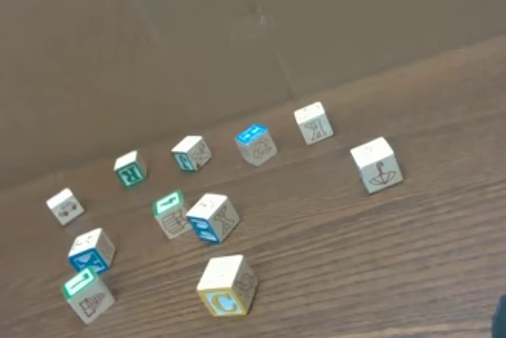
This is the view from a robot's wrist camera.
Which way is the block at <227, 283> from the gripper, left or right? Left
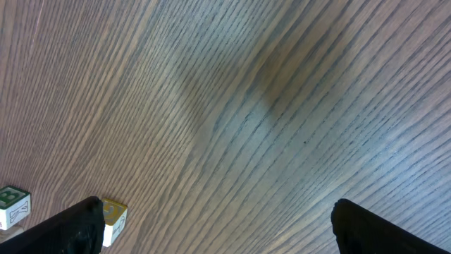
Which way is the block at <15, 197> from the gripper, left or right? Left
